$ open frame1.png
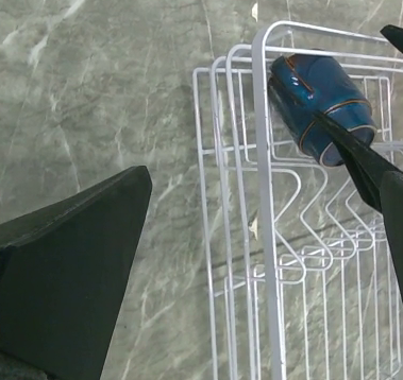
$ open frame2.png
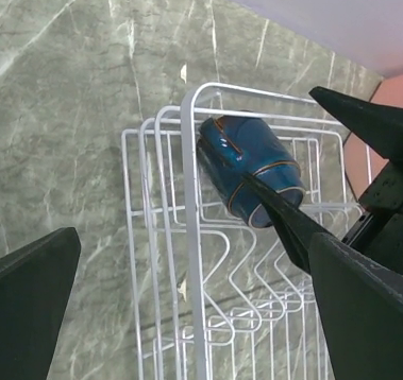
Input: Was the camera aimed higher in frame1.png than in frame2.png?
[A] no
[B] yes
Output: [A]
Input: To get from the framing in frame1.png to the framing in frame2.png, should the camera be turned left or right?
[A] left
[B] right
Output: [B]
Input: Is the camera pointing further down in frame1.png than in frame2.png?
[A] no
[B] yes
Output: [B]
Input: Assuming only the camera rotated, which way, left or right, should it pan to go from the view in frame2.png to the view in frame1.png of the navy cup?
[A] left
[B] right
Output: [A]
